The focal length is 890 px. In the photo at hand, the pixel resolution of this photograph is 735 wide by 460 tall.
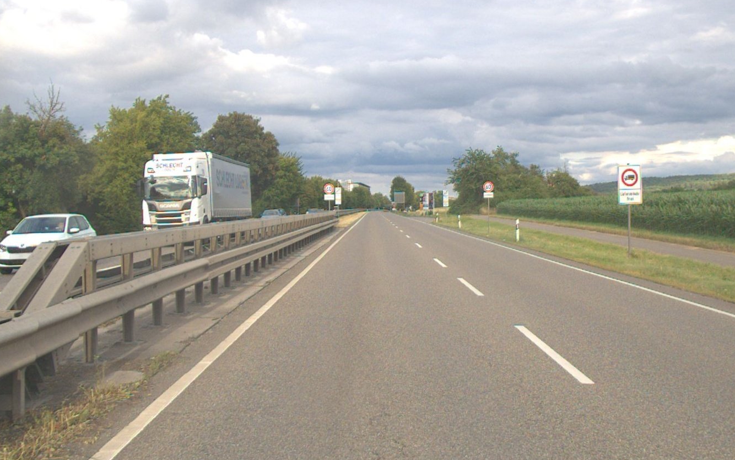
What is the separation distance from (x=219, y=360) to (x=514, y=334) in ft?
12.2

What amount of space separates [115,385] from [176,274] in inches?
136

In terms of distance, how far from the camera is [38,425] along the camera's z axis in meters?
6.07

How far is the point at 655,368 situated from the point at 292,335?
4227mm

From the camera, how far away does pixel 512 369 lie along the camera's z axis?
8.32 m

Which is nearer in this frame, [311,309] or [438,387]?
[438,387]

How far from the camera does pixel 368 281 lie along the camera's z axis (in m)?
18.3

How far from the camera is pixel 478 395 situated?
725 cm

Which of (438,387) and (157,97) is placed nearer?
(438,387)

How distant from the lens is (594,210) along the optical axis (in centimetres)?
6033

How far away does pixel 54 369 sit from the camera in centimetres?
719

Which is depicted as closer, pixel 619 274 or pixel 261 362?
pixel 261 362

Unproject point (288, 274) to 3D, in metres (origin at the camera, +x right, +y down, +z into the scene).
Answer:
(-1.73, 0.94, 19.63)

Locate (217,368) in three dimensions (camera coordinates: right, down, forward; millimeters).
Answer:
(-1394, 1223, 8409)

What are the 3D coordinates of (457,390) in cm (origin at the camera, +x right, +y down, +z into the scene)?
(76, 128, 749)

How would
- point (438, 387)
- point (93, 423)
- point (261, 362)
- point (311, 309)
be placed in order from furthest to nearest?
point (311, 309) > point (261, 362) > point (438, 387) > point (93, 423)

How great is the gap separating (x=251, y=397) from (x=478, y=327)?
15.8ft

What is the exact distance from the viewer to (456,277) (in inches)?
756

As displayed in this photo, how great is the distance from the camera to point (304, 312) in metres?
12.9

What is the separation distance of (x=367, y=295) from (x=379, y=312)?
2391mm

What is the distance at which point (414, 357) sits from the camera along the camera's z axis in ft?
29.6

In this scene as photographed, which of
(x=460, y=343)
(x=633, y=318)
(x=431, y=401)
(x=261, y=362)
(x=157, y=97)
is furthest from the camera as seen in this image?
(x=157, y=97)

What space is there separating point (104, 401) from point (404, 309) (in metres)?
6.85
